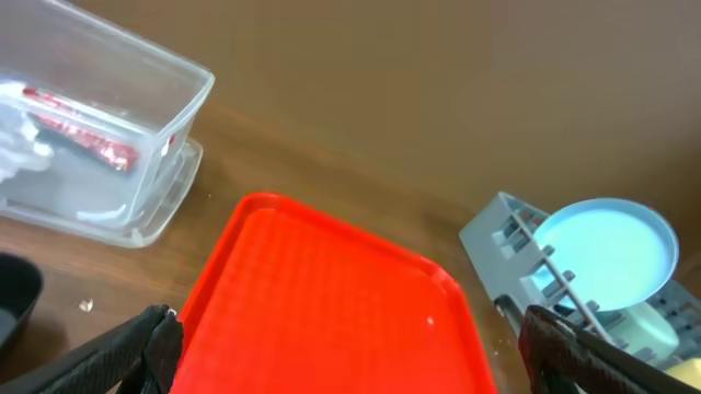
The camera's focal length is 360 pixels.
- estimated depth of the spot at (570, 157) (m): 0.688
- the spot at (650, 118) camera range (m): 0.655
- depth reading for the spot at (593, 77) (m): 0.599
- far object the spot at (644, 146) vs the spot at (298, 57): spot at (644, 146)
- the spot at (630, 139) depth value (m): 0.678
